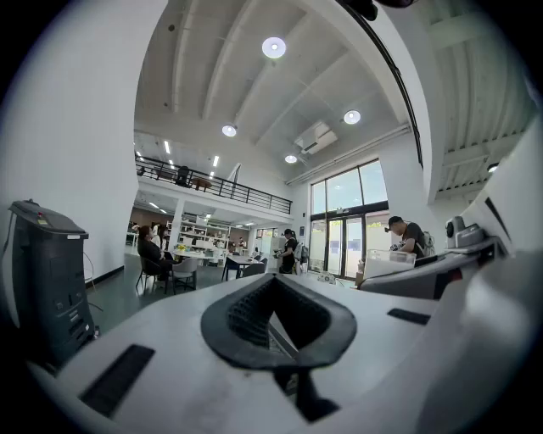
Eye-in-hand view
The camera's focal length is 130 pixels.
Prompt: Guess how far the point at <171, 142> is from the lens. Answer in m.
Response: 4.547 meters

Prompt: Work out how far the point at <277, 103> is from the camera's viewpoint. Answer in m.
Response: 3.658 meters

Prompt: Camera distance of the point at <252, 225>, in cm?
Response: 804.5 centimeters

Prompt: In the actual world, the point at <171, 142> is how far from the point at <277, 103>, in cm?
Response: 489.2 centimeters

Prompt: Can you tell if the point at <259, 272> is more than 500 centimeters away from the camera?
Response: no

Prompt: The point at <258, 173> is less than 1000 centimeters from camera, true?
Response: yes

